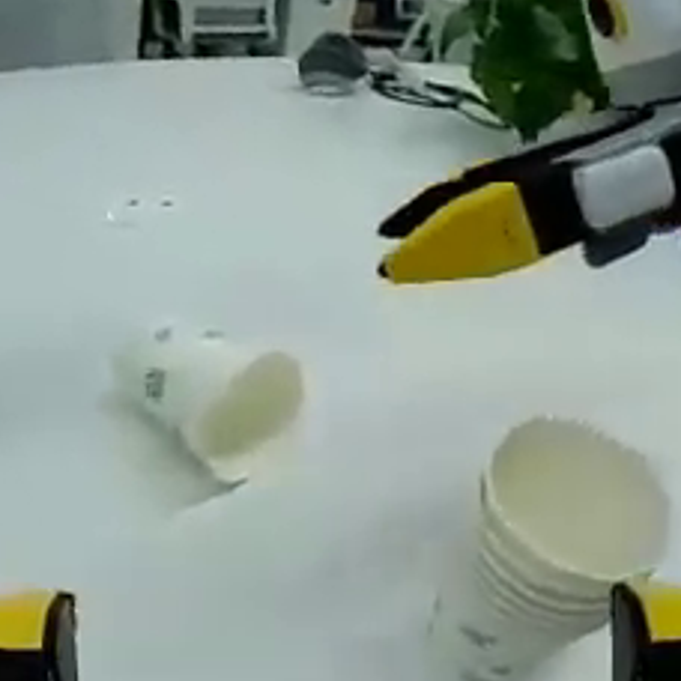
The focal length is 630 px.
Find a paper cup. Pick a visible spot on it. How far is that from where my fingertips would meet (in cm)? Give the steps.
Where the fingertips would meet: pixel (325, 546), depth: about 12.4 cm
Paper cup: pixel (219, 392), depth: about 29.5 cm
Forward = object depth - fingertip depth = 29.5 - 12.4 = 17.1 cm
Right of the fingertips: about -5.4 cm
Down from the fingertips: about -0.8 cm
Distance = sqrt(forward^2 + right^2 + down^2) = sqrt(17.1^2 + (-5.4)^2 + (-0.8)^2) = 18.0 cm
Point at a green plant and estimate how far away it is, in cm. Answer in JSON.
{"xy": [533, 64], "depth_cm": 76.4}
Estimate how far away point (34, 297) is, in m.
0.428
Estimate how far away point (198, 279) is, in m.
0.484
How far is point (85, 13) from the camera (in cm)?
98.3
